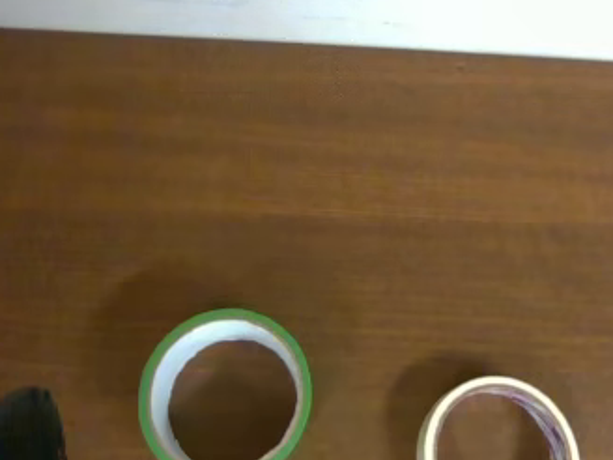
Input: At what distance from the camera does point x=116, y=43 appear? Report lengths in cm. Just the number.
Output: 47.1
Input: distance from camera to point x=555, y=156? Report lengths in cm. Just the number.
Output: 44.3
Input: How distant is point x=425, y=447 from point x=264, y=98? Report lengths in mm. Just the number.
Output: 267
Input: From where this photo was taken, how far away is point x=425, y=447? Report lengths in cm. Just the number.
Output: 34.2
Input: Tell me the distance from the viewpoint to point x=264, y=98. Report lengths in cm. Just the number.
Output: 45.6
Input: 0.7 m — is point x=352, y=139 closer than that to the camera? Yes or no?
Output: yes
